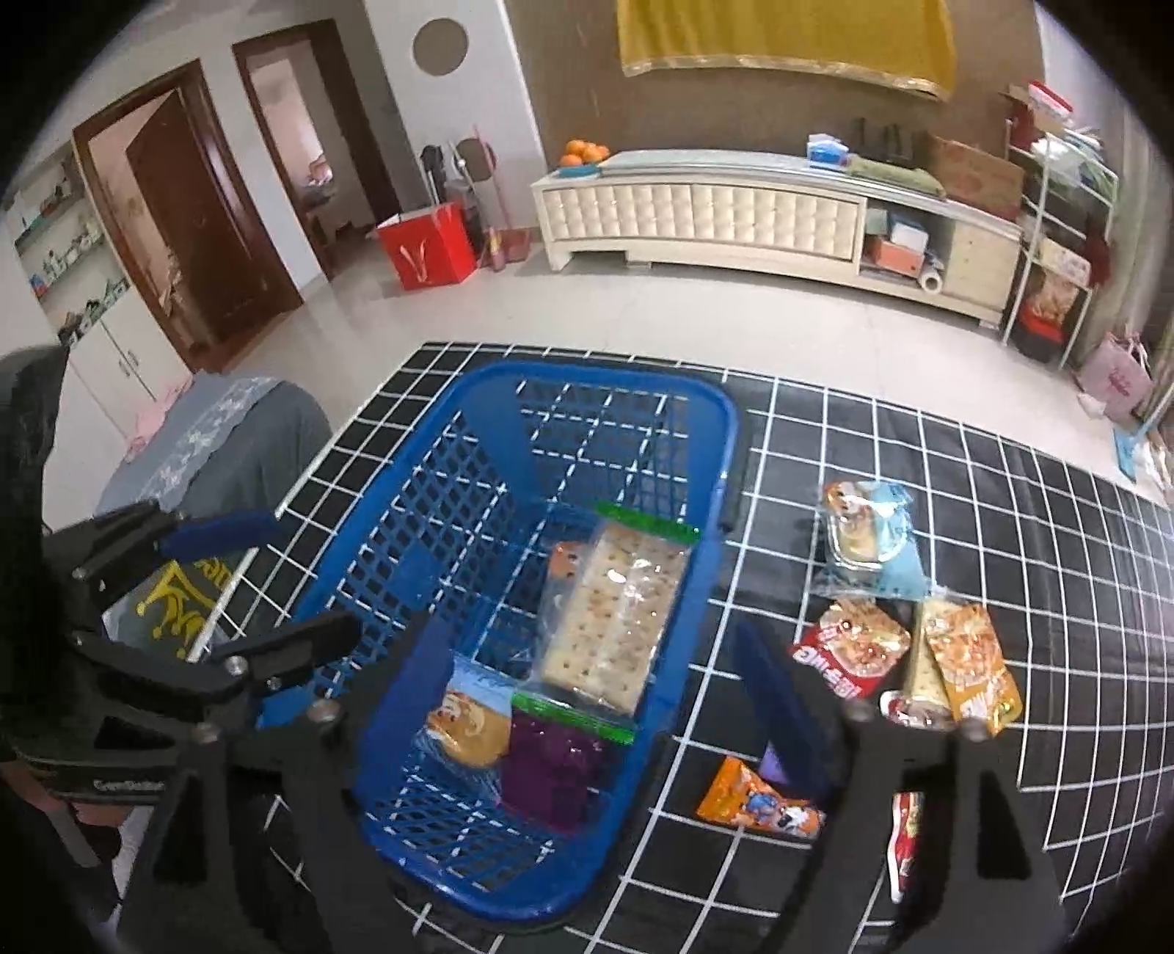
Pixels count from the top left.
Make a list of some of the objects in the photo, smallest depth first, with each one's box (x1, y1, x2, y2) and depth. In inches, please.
orange snack packet: [696, 756, 824, 839]; 7.5 in
purple snack packet: [758, 743, 788, 784]; 7.9 in
purple snack packet: [501, 710, 609, 831]; 8.7 in
clear blue snack packet: [416, 654, 516, 803]; 9.3 in
cracker packet: [512, 504, 700, 744]; 9.5 in
red snack packet: [790, 597, 911, 699]; 9.7 in
clear blue snack packet: [812, 479, 930, 601]; 9.8 in
blue plastic basket: [295, 363, 738, 927]; 12.5 in
cardboard box: [864, 236, 925, 278]; 42.5 in
red paper bag: [376, 203, 476, 290]; 64.3 in

